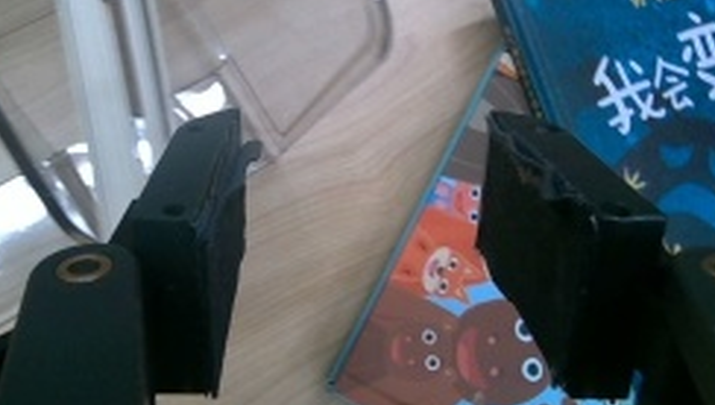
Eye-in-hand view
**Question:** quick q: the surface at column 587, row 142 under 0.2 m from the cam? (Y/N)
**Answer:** N

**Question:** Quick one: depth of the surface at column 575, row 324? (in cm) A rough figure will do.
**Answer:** Around 8 cm.

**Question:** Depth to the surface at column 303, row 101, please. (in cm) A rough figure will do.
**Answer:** Around 27 cm.

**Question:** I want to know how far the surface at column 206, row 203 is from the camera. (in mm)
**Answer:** Close to 81 mm.

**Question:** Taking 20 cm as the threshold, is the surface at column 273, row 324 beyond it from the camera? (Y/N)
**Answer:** Y

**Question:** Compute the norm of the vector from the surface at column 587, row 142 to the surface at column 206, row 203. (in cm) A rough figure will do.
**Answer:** Roughly 23 cm.

